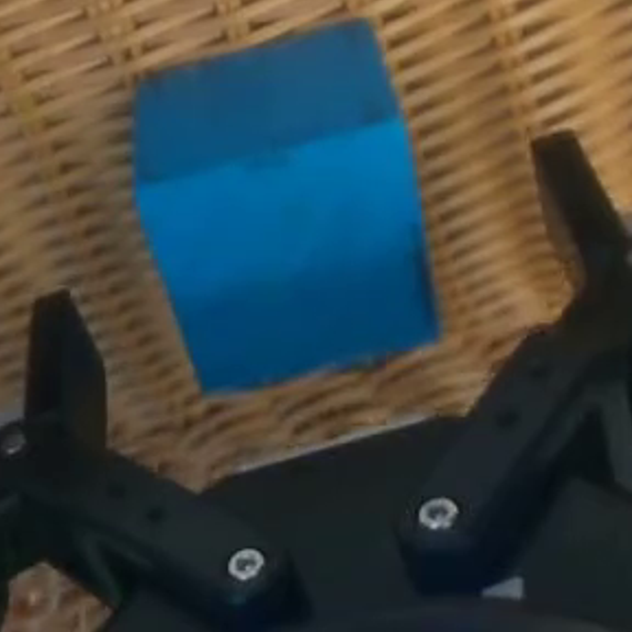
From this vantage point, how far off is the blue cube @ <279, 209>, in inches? Roughly 9.6 inches.
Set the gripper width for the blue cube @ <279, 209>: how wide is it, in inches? 2.0 inches, roughly.
